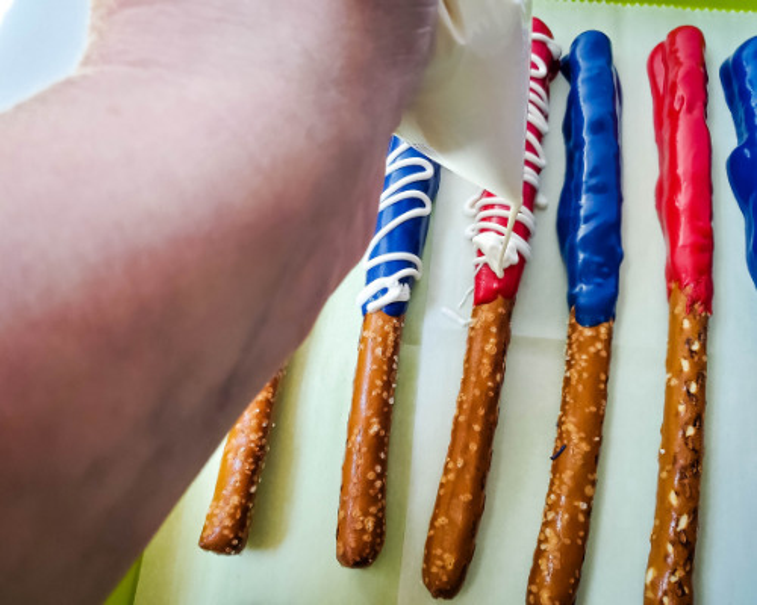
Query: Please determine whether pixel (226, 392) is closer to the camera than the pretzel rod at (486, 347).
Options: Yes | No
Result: Yes
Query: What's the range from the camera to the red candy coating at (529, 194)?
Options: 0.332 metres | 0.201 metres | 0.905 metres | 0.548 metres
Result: 0.332 metres
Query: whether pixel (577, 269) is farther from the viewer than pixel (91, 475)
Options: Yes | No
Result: Yes
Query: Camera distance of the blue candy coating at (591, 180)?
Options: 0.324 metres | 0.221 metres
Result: 0.324 metres
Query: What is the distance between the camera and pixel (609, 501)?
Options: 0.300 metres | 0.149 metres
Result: 0.300 metres
